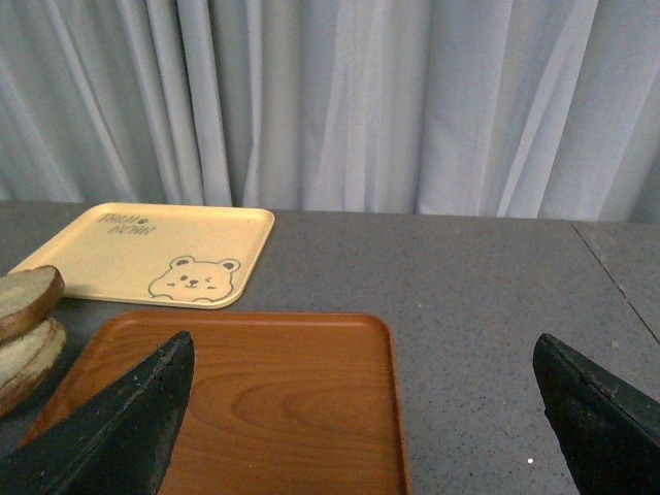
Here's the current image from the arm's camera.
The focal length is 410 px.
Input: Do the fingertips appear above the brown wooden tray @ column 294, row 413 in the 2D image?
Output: Yes.
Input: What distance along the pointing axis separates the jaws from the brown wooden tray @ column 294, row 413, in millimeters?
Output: It's 164 millimeters.
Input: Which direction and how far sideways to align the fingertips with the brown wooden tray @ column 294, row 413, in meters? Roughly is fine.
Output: Roughly 0.04 meters left.
